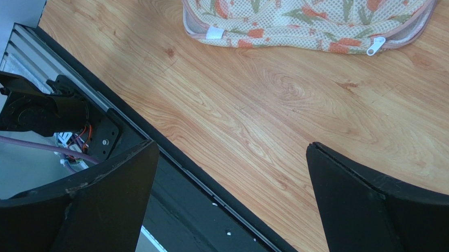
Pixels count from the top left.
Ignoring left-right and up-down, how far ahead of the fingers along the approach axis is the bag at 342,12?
8 in
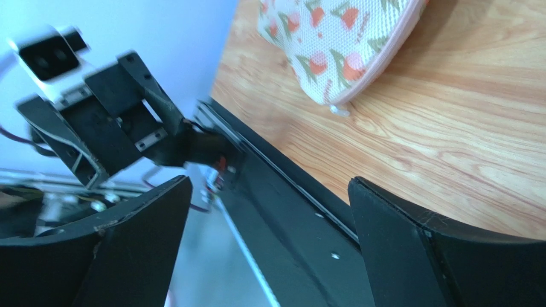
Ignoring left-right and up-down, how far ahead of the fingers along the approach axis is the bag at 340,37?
6 in
